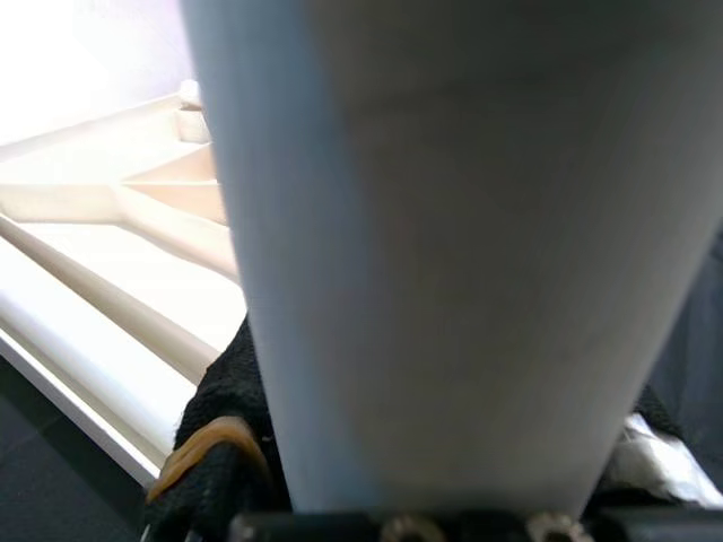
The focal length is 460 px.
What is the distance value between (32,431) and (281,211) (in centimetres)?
17.8

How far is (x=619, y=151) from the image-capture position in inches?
1.85

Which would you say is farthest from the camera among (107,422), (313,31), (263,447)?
(107,422)

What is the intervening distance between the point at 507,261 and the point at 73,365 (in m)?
0.158

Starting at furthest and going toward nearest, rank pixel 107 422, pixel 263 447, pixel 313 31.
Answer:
1. pixel 107 422
2. pixel 263 447
3. pixel 313 31

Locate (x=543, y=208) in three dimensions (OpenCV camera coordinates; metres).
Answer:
(0.019, -0.006, 0.049)

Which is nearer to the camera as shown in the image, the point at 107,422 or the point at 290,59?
the point at 290,59

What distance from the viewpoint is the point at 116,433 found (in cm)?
14.3

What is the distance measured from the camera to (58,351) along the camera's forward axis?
157mm

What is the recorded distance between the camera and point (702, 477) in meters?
0.061

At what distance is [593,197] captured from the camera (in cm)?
4.9

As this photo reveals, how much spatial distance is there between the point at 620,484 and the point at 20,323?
19.0cm

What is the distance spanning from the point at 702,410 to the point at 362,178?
0.583ft

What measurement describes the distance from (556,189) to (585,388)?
0.029 meters

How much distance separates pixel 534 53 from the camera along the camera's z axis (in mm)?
44

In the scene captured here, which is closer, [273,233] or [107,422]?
[273,233]

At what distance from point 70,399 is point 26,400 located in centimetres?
4.9

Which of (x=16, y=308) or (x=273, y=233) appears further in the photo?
(x=16, y=308)

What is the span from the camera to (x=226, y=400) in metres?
0.065

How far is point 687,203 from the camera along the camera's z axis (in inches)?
2.01

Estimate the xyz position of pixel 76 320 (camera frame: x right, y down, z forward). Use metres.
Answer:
(-0.103, 0.020, 0.162)

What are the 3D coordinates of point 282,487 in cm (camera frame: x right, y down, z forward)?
(-1.2, 3.2, 6.6)

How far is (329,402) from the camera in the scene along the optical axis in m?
0.063
